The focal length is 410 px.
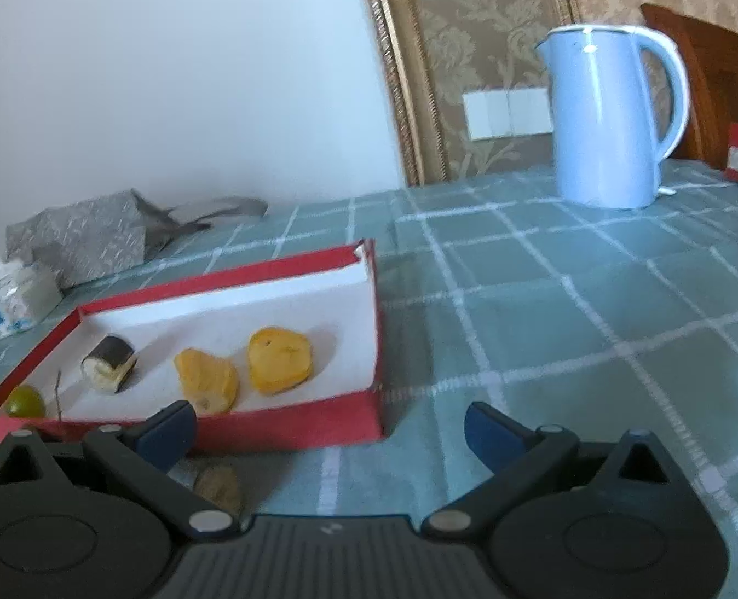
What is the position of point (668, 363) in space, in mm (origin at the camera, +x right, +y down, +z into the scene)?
(180, 36, 193)

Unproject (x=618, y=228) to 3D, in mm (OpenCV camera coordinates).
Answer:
(267, -76, 371)

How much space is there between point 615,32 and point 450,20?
33.7 centimetres

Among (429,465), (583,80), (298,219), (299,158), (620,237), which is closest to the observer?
(429,465)

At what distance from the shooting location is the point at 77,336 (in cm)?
34.2

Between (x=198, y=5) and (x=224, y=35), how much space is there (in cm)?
9.7

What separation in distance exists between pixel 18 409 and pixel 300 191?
2.204ft

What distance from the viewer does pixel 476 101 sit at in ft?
2.136

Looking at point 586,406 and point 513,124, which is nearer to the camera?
point 586,406

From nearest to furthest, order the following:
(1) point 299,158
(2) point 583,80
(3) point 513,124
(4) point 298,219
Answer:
1. (2) point 583,80
2. (4) point 298,219
3. (3) point 513,124
4. (1) point 299,158

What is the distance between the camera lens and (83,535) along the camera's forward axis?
0.138ft

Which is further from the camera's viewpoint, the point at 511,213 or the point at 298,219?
the point at 298,219

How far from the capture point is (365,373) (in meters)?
0.241

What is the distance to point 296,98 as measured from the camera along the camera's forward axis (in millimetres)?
718

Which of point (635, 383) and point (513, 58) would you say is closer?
point (635, 383)

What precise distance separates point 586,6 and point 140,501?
967mm

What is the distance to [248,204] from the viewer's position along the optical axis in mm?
636

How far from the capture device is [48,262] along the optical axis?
19.54 inches

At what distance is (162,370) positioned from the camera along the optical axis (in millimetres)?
277

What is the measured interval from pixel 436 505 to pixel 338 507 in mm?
42

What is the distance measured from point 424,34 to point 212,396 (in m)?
0.667

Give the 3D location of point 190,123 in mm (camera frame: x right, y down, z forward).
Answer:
(-356, -363, 723)

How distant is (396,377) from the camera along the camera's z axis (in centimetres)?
23.6
